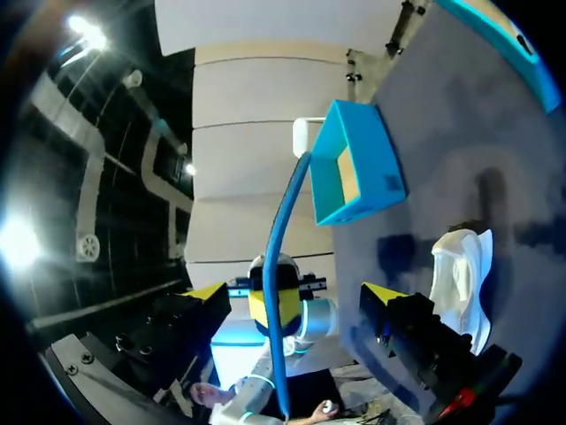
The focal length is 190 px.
Input: Checking: how far is the spot at pixel x=370, y=74 from the spot at pixel x=222, y=142?
A) 1.76 metres
B) 2.69 metres
Output: A) 1.76 metres
Input: Checking: how far is the spot at pixel x=365, y=72 from the spot at pixel x=242, y=153?
A) 0.84 metres
B) 3.32 metres
C) 6.60 metres
D) 1.66 metres
Output: D) 1.66 metres
Input: Checking: how far is the spot at pixel x=274, y=167 from the spot at pixel x=288, y=248?
A) 1.71 metres
B) 0.86 metres
Output: B) 0.86 metres
Input: checking depth order, the spot at pixel x=274, y=167 or the spot at pixel x=174, y=188 nearer the camera?
A) the spot at pixel x=274, y=167
B) the spot at pixel x=174, y=188
Output: A) the spot at pixel x=274, y=167
Input: is the spot at pixel x=370, y=74 further away than 3 metres from cam
A) No
B) Yes
Output: A) No
Input: How far into the scene is the spot at pixel x=365, y=72, counting from the camera?
A) 3.04 metres
B) 1.48 metres
C) 0.35 metres
D) 0.72 metres
Output: B) 1.48 metres
Input: How far is the spot at pixel x=222, y=142 from where the picture was taken?
A) 0.83 metres
B) 1.78 metres
Output: B) 1.78 metres
Input: Report the depth value at the spot at pixel x=242, y=153.
A) 8.04 metres
B) 3.85 metres
C) 1.85 metres
D) 0.89 metres
Output: C) 1.85 metres
